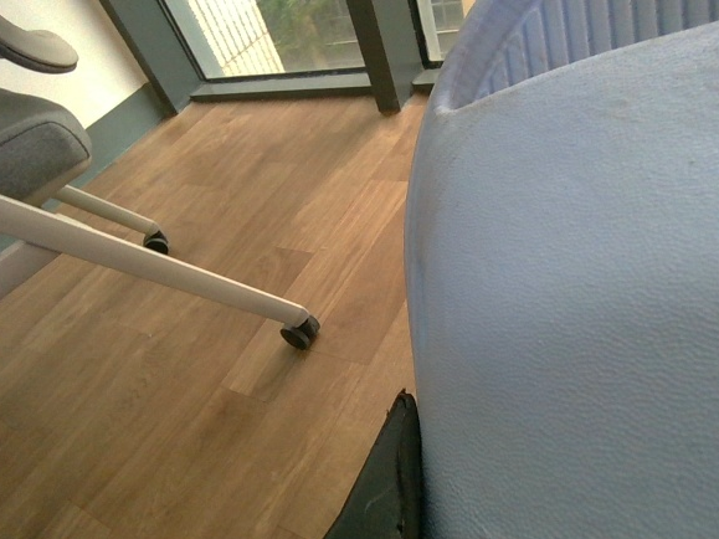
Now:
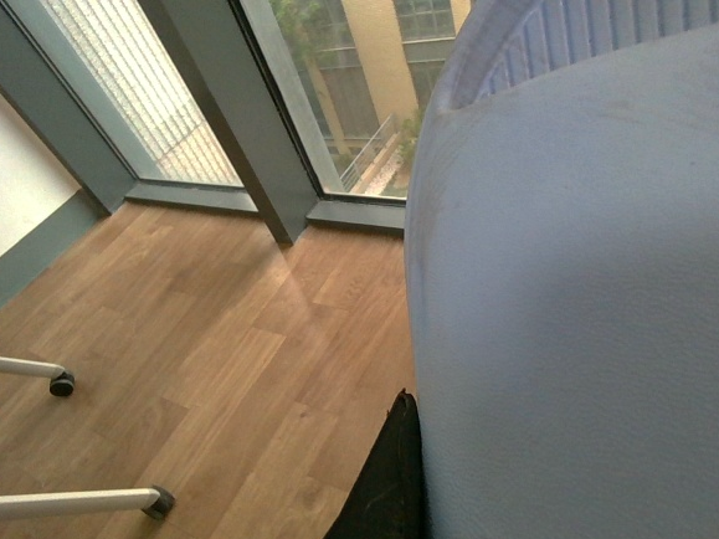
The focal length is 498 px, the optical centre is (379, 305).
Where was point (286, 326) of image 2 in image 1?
hidden
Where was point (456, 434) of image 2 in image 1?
on the gripper
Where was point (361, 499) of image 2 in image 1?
on the gripper
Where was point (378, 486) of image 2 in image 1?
on the gripper
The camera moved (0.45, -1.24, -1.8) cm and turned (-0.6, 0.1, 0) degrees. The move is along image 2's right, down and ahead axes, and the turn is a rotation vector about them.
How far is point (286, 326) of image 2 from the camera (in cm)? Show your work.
Match in image 1: hidden, so can't triangulate
Depth ≈ 110.1 cm
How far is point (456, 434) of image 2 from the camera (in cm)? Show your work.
Match in image 1: it moves with the camera, so can't triangulate
Depth ≈ 7.6 cm
